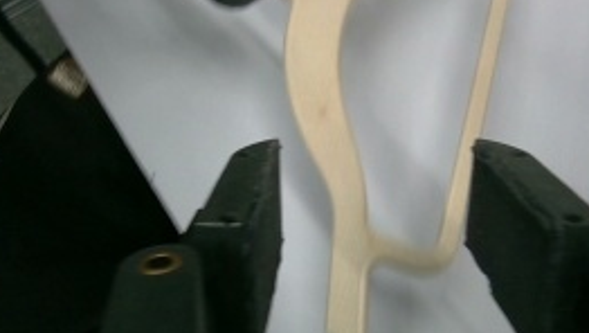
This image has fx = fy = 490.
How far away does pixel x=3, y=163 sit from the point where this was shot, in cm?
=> around 30.9 cm
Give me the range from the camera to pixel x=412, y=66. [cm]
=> around 18.2 cm
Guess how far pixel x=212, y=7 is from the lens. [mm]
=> around 212 mm
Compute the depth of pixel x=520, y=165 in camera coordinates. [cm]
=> around 8.5 cm
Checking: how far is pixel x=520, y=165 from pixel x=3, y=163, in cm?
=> around 31.1 cm
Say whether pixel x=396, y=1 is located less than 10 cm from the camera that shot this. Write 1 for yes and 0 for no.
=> 0
